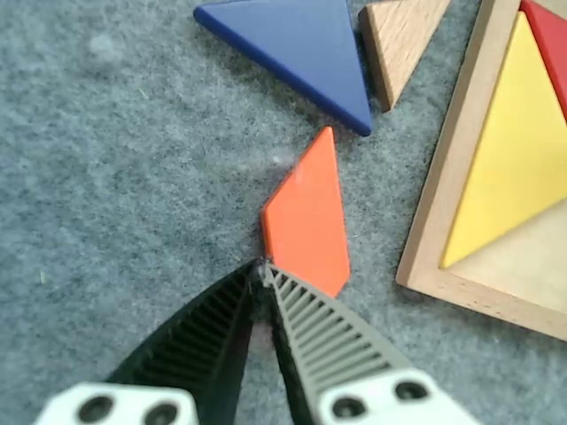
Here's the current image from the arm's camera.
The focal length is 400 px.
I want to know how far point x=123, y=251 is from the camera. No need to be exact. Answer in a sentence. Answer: I'd say 12 centimetres.
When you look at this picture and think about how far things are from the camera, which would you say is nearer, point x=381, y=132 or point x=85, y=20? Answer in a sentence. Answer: Point x=85, y=20 is closest.
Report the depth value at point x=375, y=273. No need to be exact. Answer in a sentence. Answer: That's 14 centimetres.
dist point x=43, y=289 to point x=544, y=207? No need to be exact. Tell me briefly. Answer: Somewhere around 16 centimetres.
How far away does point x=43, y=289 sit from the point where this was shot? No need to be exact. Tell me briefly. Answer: 11 centimetres, roughly.
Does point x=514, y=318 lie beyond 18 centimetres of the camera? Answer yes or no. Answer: no
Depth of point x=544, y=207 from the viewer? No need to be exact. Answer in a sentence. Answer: The camera is 14 centimetres from point x=544, y=207.
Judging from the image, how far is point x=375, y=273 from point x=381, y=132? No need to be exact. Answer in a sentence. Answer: That's roughly 5 centimetres.
